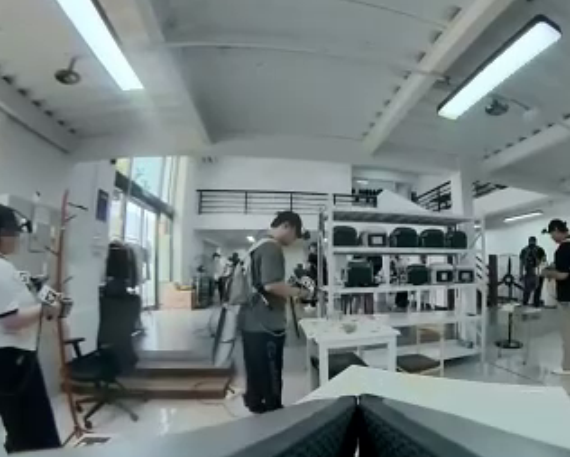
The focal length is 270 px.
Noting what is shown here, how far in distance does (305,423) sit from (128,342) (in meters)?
2.610

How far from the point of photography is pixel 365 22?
161.6 centimetres

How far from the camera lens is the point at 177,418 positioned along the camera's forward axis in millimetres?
1942

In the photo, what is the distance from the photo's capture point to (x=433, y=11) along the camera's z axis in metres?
1.380

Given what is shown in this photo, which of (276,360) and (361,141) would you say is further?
(361,141)

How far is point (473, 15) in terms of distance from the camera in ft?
3.849

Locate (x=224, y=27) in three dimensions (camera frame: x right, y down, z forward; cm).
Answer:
(-49.5, -141.9, 178.8)

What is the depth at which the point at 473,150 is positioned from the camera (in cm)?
312.3

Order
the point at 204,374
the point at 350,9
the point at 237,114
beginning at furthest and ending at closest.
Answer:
the point at 237,114 → the point at 204,374 → the point at 350,9

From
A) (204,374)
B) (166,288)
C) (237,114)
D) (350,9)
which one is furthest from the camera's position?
(166,288)

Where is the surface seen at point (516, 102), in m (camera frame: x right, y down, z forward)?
(1.913, -1.191, 1.706)

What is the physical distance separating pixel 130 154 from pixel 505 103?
3872mm

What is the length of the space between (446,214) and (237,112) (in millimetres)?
2635

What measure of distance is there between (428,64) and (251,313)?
2268 millimetres

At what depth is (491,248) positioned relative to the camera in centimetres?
411.4

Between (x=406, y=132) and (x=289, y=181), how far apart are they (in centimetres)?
243.7

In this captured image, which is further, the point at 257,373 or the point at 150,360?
the point at 150,360

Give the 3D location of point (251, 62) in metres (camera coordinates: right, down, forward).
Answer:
(-0.327, -1.365, 2.152)

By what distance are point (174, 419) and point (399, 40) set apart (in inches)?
134.04

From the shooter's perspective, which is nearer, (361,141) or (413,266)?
(413,266)

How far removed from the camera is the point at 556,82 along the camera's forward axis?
1521 mm

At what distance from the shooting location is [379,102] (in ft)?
8.258

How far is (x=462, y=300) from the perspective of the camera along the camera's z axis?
9.327 feet
